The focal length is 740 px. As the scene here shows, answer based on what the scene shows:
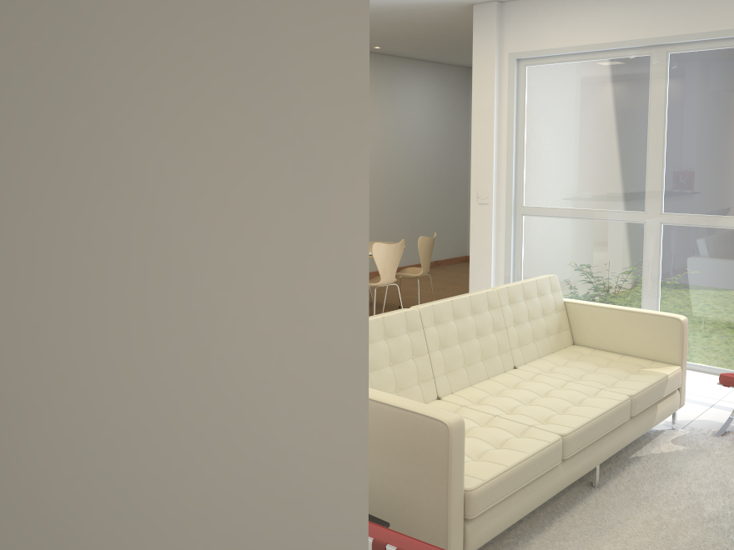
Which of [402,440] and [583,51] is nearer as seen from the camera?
[402,440]

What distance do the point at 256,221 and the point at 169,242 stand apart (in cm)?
3

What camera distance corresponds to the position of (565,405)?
3949 millimetres

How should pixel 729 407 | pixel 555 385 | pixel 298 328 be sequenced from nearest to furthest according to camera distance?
1. pixel 298 328
2. pixel 555 385
3. pixel 729 407

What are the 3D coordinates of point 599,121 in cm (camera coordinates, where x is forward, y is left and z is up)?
(639, -203, 134)

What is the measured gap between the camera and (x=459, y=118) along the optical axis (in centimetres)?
1181

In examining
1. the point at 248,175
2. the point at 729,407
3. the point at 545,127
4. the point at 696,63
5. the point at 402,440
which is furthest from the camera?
the point at 545,127

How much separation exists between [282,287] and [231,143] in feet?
0.15

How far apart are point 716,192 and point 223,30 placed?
632 centimetres

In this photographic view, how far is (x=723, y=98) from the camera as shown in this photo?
5.71m

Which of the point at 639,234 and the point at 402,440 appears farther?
the point at 639,234

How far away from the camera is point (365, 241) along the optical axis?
252 mm

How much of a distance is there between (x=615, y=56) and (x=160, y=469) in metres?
6.67

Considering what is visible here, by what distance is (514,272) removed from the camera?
714 cm

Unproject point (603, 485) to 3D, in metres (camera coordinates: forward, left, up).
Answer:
(3.99, -1.24, -1.11)

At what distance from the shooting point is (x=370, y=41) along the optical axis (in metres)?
9.15

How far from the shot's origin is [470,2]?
22.5 feet

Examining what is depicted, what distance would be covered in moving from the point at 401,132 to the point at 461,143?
1548 mm

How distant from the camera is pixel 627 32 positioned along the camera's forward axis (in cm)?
606

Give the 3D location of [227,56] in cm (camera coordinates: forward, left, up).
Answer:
(20, 4, 6)

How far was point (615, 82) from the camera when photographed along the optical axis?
20.5 feet

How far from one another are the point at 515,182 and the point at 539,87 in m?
0.90
